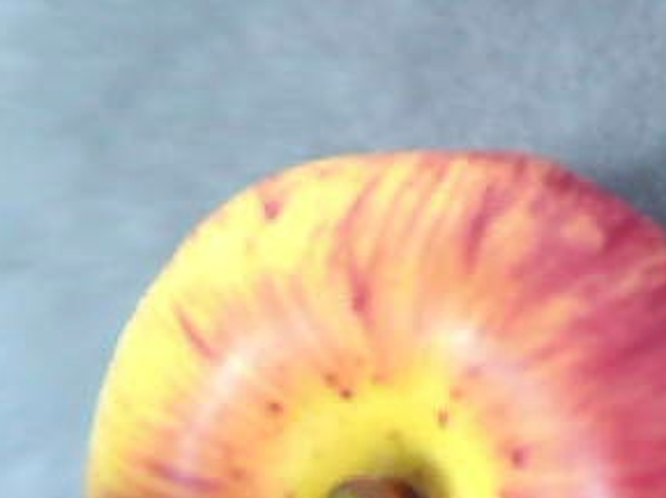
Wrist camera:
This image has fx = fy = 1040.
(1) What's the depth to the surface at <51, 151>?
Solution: 181 mm
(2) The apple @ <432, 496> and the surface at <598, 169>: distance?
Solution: 86 mm
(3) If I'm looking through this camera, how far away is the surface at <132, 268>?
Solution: 176 mm
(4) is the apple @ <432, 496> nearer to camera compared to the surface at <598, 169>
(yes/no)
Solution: yes
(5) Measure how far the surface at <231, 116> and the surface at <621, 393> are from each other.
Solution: 104 mm
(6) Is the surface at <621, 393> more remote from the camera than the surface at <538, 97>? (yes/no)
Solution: no
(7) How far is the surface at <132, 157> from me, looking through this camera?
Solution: 178 mm
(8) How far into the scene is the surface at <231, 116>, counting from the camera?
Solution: 175 mm
